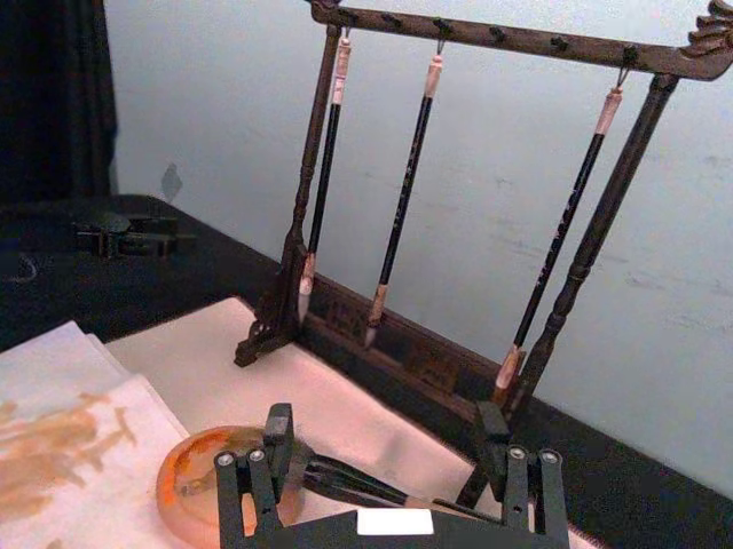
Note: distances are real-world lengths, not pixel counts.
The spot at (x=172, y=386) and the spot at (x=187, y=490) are 5.2 inches apart.
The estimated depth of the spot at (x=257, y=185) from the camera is 28.2 inches.
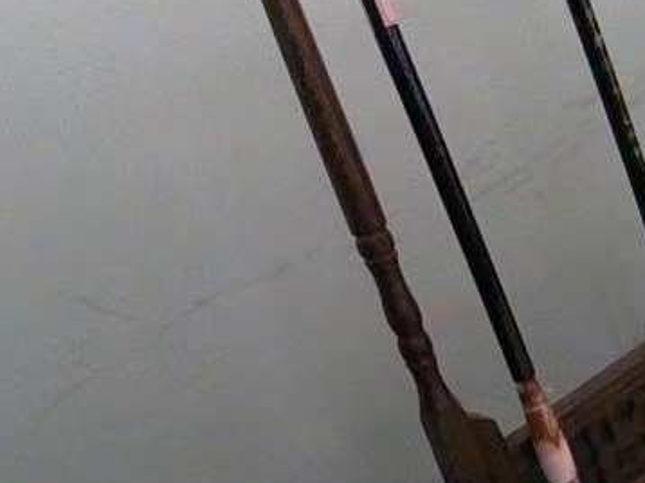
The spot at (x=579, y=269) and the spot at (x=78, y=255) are 12.1 inches apart.
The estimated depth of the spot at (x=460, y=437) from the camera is 9.9 inches.
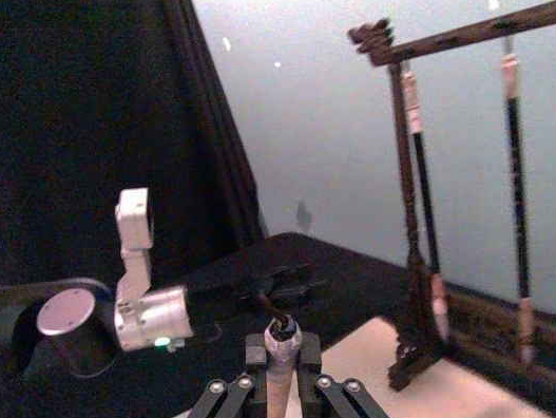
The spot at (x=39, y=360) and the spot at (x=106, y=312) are 15.6 inches apart.
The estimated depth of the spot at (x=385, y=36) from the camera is 14.6 inches.
